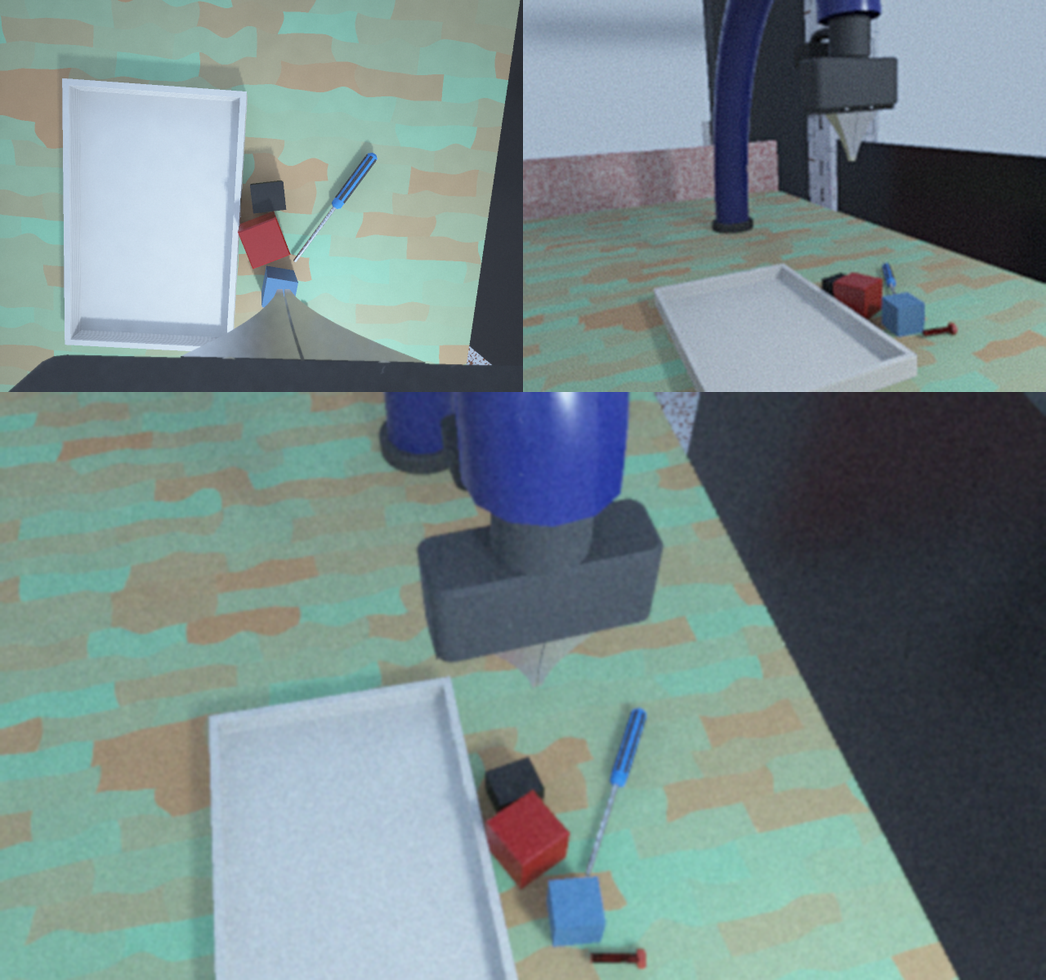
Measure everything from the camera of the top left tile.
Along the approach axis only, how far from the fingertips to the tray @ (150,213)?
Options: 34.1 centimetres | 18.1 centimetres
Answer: 18.1 centimetres
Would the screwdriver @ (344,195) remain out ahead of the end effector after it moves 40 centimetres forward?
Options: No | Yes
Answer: No
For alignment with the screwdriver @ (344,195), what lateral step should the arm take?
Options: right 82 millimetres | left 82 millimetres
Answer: right 82 millimetres
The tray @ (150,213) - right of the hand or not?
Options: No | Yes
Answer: No
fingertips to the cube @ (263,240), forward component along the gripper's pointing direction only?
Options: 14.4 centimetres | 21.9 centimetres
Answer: 14.4 centimetres
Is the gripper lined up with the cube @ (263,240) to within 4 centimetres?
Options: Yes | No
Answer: Yes
